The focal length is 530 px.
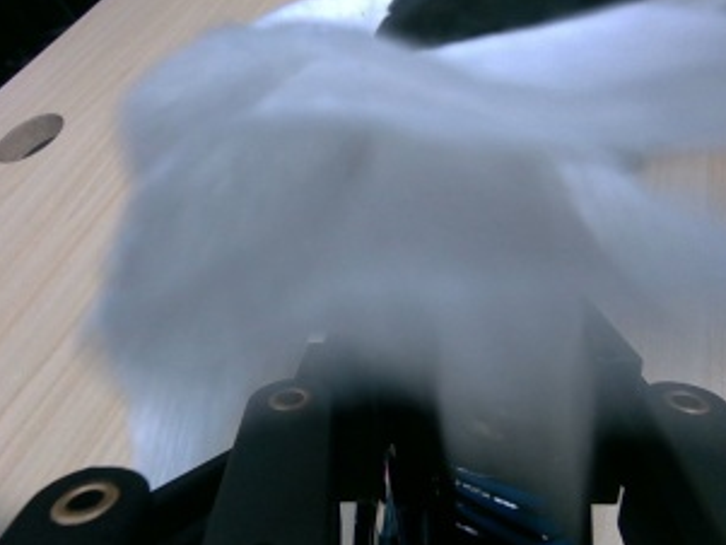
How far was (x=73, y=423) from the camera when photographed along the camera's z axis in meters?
0.220

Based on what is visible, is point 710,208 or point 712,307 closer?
point 712,307

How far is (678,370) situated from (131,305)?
227 millimetres

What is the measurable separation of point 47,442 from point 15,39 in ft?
7.290

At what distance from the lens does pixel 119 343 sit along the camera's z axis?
0.781ft

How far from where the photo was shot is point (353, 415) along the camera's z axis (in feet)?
0.239

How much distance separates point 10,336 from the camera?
10.30 inches

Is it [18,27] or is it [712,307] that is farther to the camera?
[18,27]

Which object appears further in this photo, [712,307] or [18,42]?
[18,42]

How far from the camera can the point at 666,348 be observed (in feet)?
0.552

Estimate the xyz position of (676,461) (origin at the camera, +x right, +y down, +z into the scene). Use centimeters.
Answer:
(3.4, 2.1, 5.4)

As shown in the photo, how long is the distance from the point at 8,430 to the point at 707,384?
267mm

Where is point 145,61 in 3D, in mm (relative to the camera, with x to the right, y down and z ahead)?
(-156, -153, 396)

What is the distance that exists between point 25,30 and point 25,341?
218.7 centimetres

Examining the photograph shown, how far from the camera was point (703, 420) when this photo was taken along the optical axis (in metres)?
0.060

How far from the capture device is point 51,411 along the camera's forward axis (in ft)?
0.746

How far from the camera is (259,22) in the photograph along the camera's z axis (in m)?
0.382
